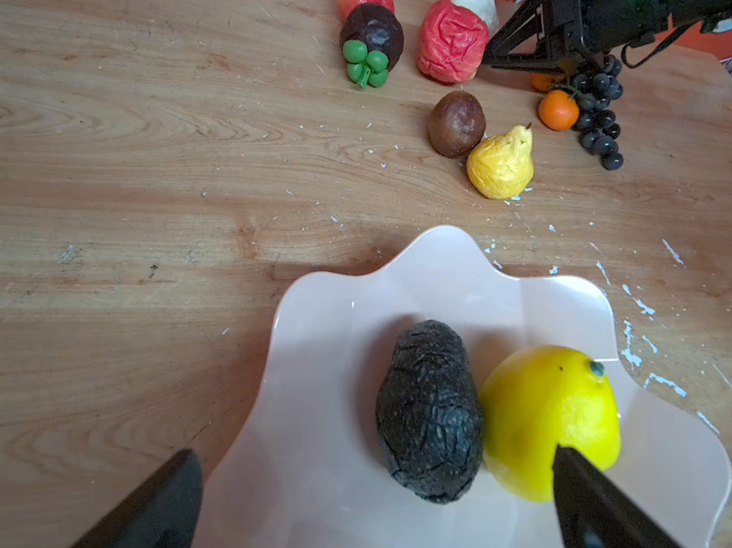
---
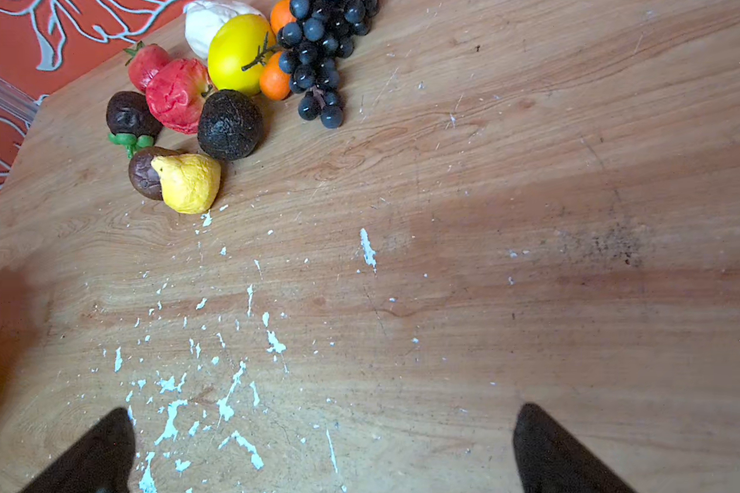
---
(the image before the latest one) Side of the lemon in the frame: right.
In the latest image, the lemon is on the left.
